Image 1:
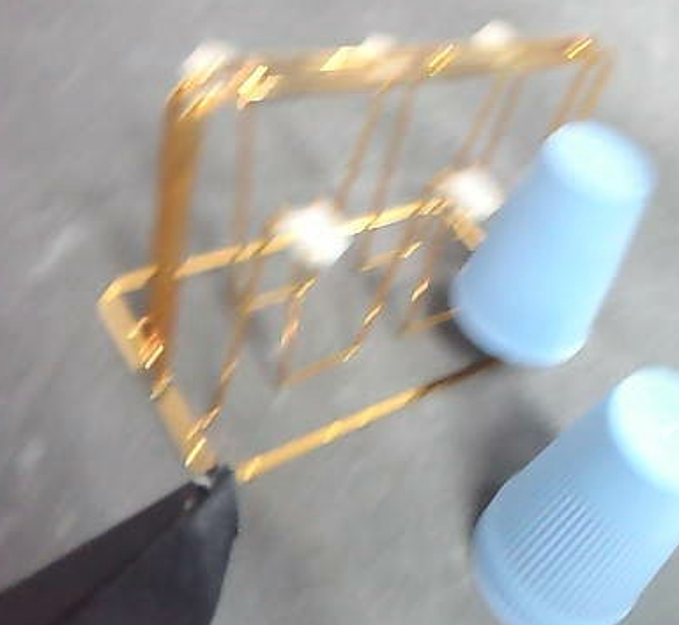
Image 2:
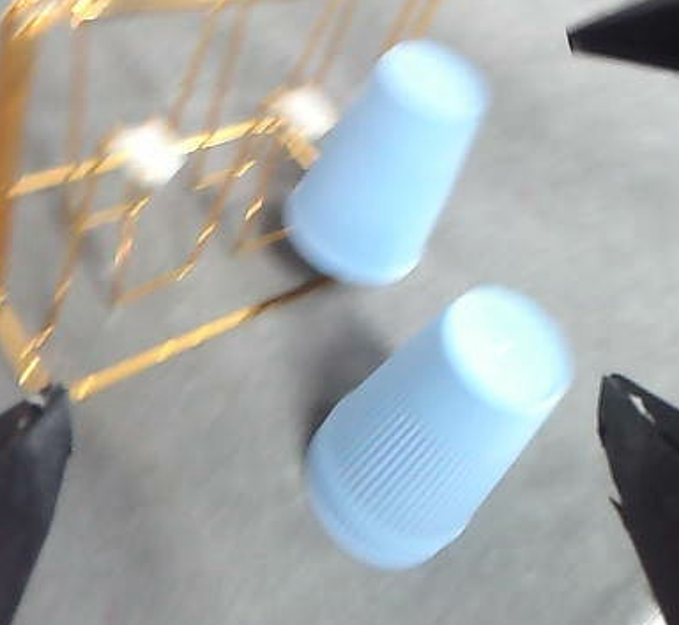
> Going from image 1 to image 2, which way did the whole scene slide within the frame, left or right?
Left.
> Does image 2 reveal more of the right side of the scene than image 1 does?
Yes.
